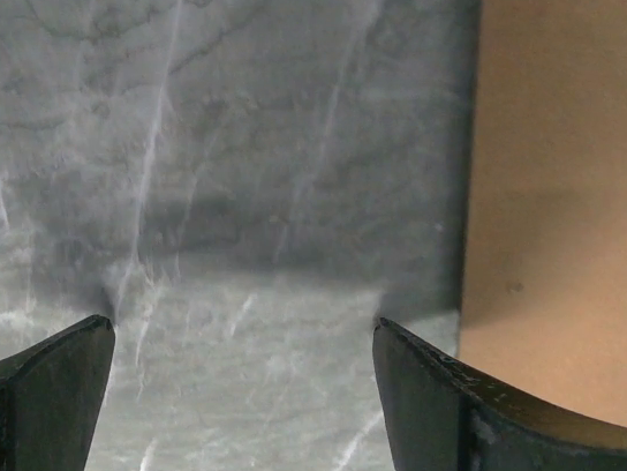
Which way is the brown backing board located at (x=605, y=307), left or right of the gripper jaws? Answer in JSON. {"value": "right"}
